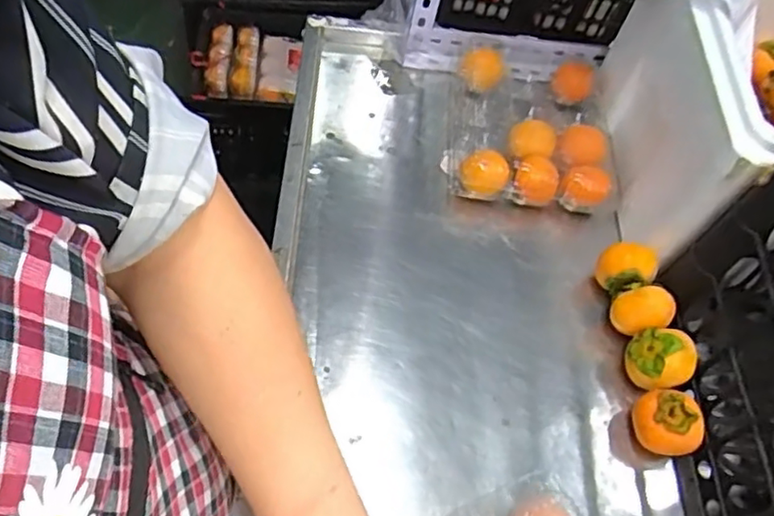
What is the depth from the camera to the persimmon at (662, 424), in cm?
52.5
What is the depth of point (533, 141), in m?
0.67
